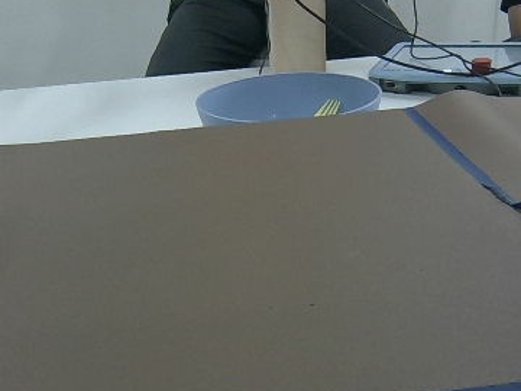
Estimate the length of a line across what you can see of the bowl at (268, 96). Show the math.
Actual size ~ 19.6 cm
Edge pixels: (196, 104), (377, 88)
Size in pixels = sqrt((377 - 196)**2 + (104 - 88)**2) = 182 px
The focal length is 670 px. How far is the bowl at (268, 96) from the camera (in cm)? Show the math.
Distance from the camera = focal length * actual size / size in pixels = 670 * 19.6 / 182 = 72.2 cm
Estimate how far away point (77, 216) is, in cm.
46.3
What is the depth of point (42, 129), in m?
0.993
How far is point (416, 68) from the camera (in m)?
1.011
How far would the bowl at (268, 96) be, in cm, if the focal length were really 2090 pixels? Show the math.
Distance from the camera = focal length * actual size / size in pixels = 2090 * 19.6 / 182 = 225.1 cm
